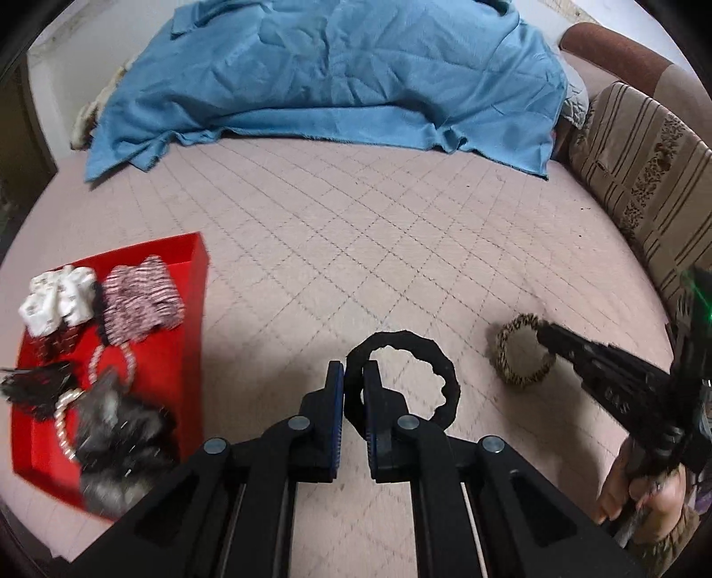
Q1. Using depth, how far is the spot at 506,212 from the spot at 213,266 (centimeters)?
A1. I'd say 36.0 cm.

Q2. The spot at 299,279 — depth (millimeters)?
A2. It's 231 mm away.

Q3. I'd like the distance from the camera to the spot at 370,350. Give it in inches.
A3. It's about 4.8 in away.

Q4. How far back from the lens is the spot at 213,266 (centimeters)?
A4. Approximately 22.9 cm.

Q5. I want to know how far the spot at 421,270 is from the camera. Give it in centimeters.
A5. I'd estimate 25.0 cm.

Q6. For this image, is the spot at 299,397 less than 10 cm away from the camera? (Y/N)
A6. N

